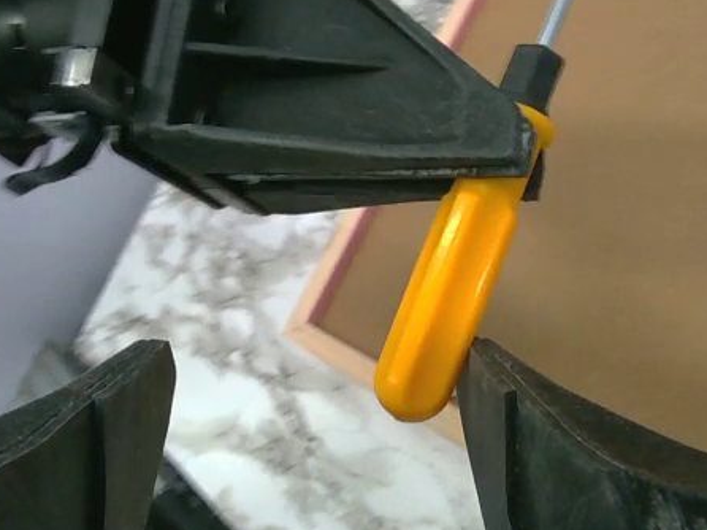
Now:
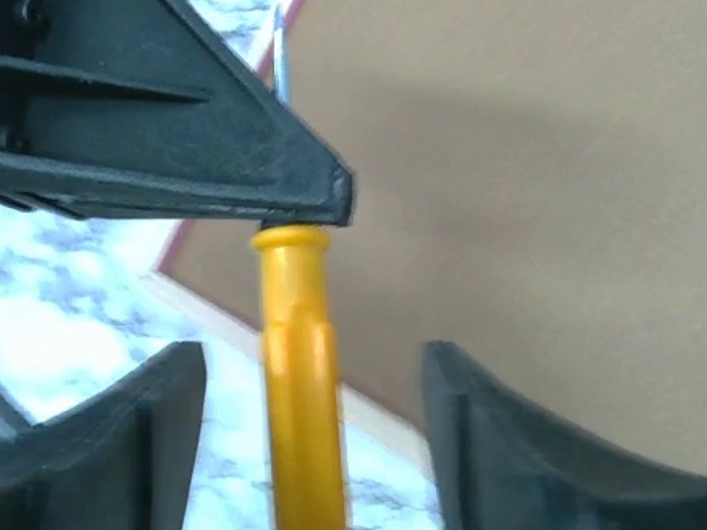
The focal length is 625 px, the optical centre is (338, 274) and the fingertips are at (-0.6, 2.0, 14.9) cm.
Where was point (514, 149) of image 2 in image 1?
[690, 177]
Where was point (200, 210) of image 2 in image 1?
[382, 178]
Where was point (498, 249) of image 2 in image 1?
[656, 276]
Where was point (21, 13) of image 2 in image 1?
[219, 8]
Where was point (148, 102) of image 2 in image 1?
[330, 76]
